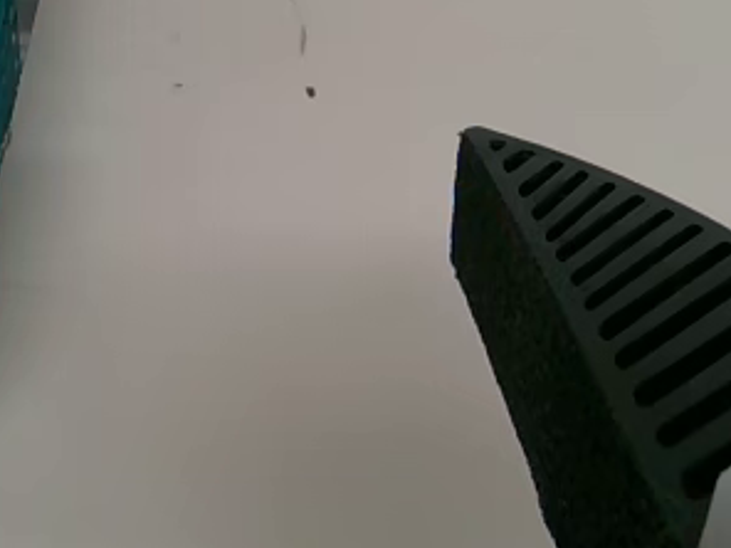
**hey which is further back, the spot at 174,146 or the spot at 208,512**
the spot at 174,146

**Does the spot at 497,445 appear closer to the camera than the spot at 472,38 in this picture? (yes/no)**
yes

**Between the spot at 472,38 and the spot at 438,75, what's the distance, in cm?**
about 3.2 cm

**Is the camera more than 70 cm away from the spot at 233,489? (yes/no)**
no

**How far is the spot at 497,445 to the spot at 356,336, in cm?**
about 6.0 cm

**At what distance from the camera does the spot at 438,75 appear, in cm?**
about 42.8 cm

